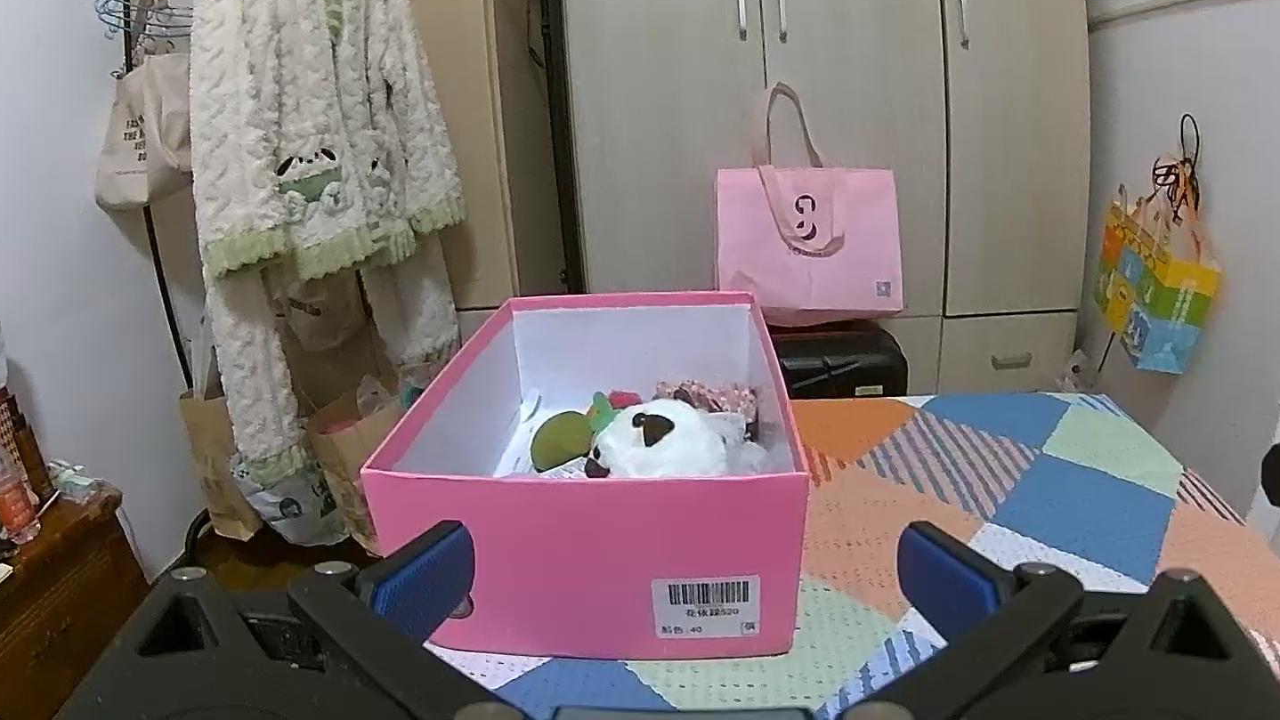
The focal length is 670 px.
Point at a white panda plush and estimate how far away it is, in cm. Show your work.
Pixel: (659, 439)
Edges: (594, 440), (723, 438)
Span in the image = √((723 − 594)² + (440 − 438)²) = 129 px
Real span ≈ 7.1 cm
Depth = focal length × real span / span in the image = 670 × 7.1 / 129 = 36.9 cm
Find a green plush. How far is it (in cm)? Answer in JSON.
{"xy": [564, 439], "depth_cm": 46.2}
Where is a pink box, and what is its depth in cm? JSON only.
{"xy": [584, 568], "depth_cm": 28.7}
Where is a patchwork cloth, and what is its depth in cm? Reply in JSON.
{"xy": [1059, 480], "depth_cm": 43.3}
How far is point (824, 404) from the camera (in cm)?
58.1
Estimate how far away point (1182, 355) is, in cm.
84.4
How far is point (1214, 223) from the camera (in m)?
0.773
